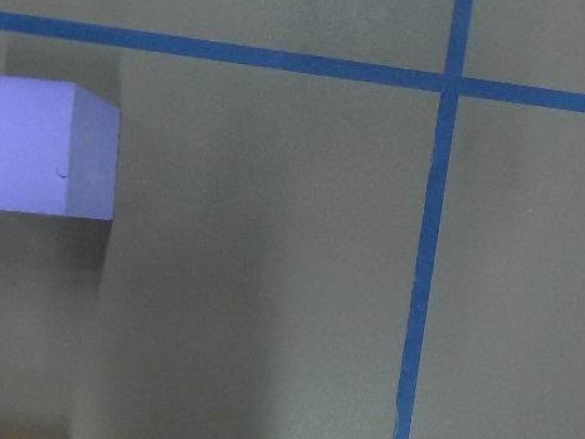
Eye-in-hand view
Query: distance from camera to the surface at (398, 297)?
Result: around 320 millimetres
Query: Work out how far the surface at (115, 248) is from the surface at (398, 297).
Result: around 160 millimetres
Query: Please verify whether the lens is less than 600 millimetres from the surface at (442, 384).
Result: yes
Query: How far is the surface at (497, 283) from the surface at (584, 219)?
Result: around 60 millimetres
